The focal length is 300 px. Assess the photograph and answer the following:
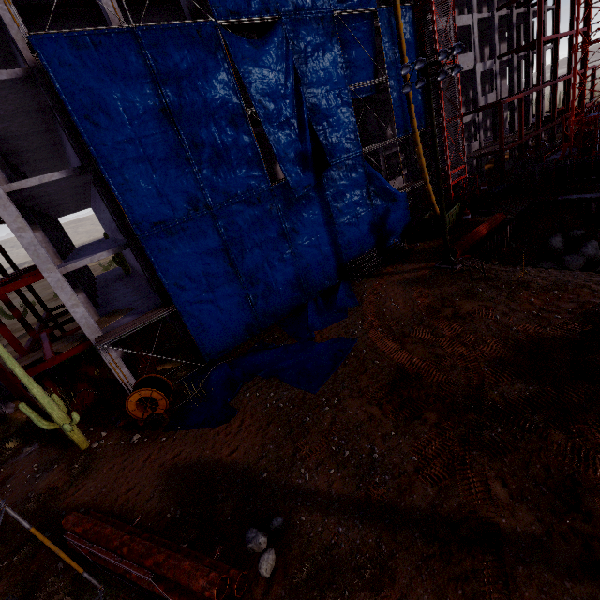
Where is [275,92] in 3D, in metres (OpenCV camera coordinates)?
(-1.39, -11.62, 16.78)

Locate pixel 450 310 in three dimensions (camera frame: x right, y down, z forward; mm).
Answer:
(7590, 544, 15133)

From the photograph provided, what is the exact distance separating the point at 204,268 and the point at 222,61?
34.7ft

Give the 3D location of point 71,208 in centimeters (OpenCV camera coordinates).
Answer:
(-2284, -915, 3002)

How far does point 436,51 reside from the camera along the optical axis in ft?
73.3

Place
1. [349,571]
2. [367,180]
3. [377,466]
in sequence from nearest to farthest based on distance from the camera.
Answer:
1. [349,571]
2. [377,466]
3. [367,180]

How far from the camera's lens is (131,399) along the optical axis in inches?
535

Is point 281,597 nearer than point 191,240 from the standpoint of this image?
Yes

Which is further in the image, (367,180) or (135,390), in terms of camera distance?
(367,180)

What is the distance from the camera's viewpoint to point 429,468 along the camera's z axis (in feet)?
28.9

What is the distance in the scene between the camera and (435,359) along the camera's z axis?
1259 centimetres

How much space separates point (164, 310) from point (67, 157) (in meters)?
19.0

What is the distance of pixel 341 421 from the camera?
36.6 ft

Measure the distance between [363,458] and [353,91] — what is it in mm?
21845

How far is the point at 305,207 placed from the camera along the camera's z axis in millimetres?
19594

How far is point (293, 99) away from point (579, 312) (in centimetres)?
1790

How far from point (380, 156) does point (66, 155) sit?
2643 centimetres

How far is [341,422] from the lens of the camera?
11.1 m

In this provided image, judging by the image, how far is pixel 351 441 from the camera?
1035cm

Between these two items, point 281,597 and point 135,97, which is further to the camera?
point 135,97

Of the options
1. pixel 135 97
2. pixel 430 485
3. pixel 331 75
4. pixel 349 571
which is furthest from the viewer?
pixel 331 75

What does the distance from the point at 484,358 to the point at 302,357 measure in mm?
7951

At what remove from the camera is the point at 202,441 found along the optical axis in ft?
40.9
